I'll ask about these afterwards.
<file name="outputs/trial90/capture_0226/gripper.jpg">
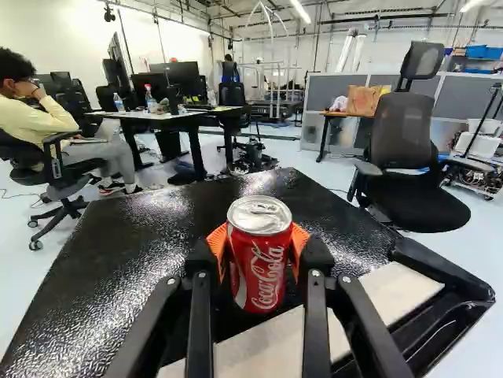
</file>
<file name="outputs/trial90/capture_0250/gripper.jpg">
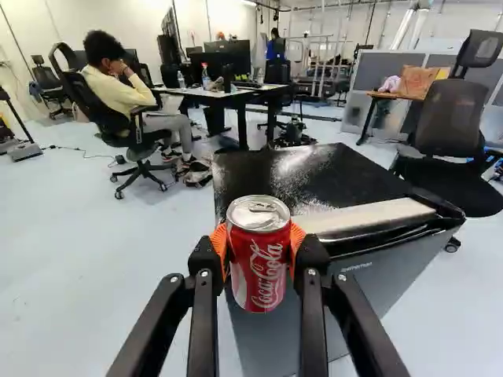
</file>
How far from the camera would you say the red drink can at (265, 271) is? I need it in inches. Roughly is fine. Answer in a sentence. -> I'd estimate 6 in.
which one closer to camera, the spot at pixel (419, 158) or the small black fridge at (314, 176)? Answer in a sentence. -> The small black fridge at (314, 176) is nearer the lens.
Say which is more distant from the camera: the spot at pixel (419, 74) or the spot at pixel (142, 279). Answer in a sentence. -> The spot at pixel (419, 74) sits farther back.
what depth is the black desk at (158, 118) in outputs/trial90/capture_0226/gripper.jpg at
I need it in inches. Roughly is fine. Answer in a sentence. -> The camera is 61 in from the black desk at (158, 118) in outputs/trial90/capture_0226/gripper.jpg.
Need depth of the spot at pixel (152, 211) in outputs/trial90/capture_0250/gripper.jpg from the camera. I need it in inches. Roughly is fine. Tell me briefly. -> 64 in.
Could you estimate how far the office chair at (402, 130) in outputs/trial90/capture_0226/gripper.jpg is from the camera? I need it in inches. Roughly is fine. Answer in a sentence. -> The depth is 45 in.
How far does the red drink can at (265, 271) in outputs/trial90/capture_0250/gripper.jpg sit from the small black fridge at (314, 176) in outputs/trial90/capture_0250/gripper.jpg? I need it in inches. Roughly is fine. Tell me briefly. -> About 15 in.
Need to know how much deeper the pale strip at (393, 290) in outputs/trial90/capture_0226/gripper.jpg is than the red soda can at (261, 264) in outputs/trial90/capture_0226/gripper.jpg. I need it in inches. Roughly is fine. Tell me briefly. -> 2 in more distance.
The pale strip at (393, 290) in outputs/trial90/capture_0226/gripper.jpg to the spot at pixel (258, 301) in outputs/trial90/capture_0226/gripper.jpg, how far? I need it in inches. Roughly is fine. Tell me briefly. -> Roughly 6 in in a straight line.
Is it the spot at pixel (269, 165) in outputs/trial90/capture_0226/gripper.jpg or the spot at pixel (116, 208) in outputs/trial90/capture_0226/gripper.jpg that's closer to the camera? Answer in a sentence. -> The closer one is the spot at pixel (116, 208) in outputs/trial90/capture_0226/gripper.jpg.
